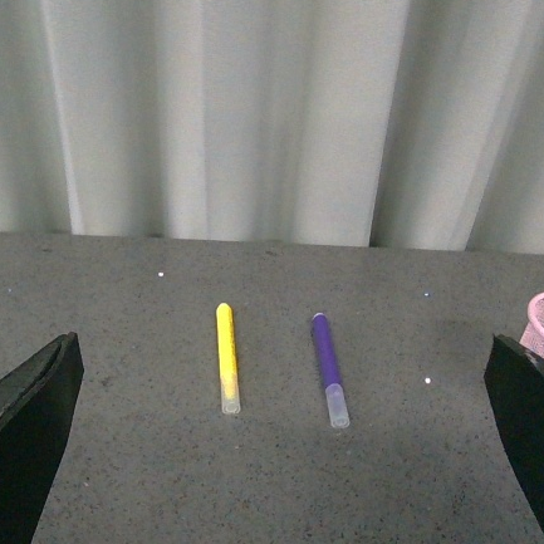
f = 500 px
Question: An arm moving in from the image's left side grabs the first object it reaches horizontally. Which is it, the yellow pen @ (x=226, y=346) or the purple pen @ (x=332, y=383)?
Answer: the yellow pen

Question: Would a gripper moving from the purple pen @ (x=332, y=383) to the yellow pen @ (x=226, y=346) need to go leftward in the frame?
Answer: yes

